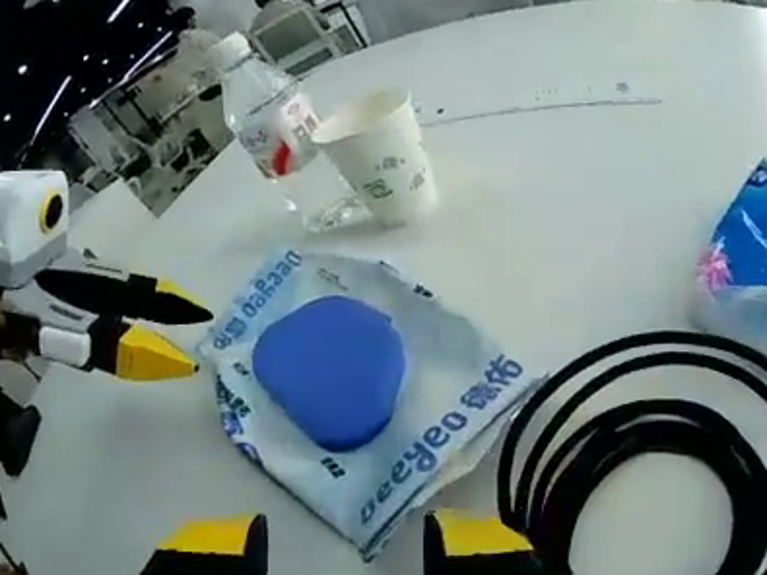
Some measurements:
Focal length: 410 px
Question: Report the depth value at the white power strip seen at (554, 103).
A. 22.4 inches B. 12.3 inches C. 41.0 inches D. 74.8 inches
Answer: B

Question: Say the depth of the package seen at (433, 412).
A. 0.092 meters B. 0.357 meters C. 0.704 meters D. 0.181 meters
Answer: D

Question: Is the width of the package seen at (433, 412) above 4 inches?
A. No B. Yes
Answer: B

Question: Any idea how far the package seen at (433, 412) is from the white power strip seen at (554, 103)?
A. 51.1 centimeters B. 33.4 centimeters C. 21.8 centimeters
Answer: B

